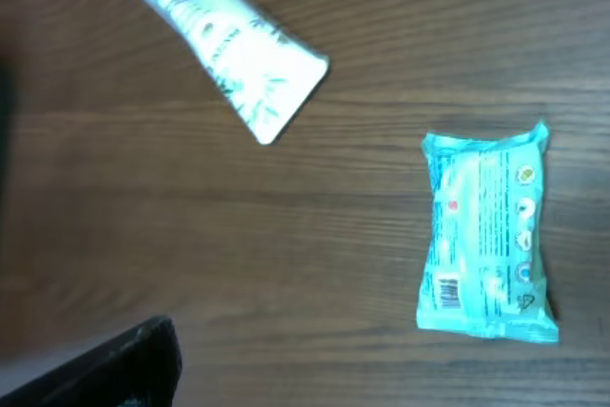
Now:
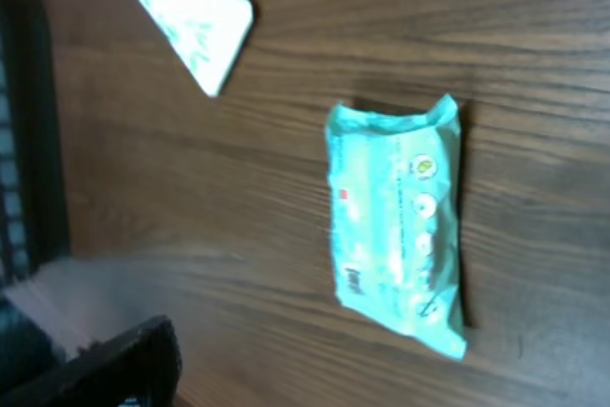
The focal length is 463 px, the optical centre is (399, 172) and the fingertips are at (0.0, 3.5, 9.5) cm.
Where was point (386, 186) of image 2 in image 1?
[494, 193]
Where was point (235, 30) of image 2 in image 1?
[305, 85]
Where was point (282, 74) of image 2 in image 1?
[351, 121]
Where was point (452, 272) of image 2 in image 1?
[541, 268]
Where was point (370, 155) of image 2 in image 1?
[481, 168]
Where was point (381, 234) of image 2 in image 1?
[487, 236]
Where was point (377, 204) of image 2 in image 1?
[485, 210]
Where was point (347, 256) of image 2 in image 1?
[446, 267]
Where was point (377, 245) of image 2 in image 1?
[483, 247]
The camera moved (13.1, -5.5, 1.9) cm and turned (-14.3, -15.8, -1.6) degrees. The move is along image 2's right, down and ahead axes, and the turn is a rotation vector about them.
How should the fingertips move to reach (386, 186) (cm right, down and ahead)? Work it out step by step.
In image 1: (494, 193)
Lens distortion: small
Corrected for the turn = (494, 193) rotated by (14.3, 15.8, 1.6) degrees = (644, 76)
Disparity in x = 644 - 386 = 258 px
Pixels from centre = 644 - 399 = 245 px
Depth = (focal length × move right - pixels from centre × move ahead) / disparity = (463 × 13.1 - 245 × 1.9) / 258 = (6065.3 - 465.5) / 258 = 5599.8 / 258 = 21.7 cm
Right of the camera = (x - centre x) × depth / focal length = (386 - 399) × 21.7 / 463 = -0.6 cm
Down from the camera = (y - centre y) × depth / focal length = (186 - 172) × 21.7 / 463 = 0.7 cm
From the fingertips = (right, down, depth) - fingertips = (-0.6, 0.7, 21.7) - (0.0, 3.5, 9.5) = (-0.6, -2.8, 12.2) cm
Between the fingers? no
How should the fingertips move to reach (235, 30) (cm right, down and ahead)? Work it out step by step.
In image 1: (305, 85)
Lens distortion: small
Corrected for the turn = (305, 85) rotated by (14.3, 15.8, 1.6) degrees = (437, -42)
Disparity in x = 437 - 235 = 202 px
Pixels from centre = 437 - 399 = 38 px
Depth = (focal length × move right - pixels from centre × move ahead) / disparity = (463 × 13.1 - 38 × 1.9) / 202 = (6065.3 - 72.2) / 202 = 5993.1 / 202 = 29.7 cm
Right of the camera = (x - centre x) × depth / focal length = (235 - 399) × 29.7 / 463 = -10.5 cm
Down from the camera = (y - centre y) × depth / focal length = (30 - 172) × 29.7 / 463 = -9.1 cm
From the fingertips = (right, down, depth) - fingertips = (-10.5, -9.1, 29.7) - (0.0, 3.5, 9.5) = (-10.5, -12.6, 20.2) cm
Between the fingers? no
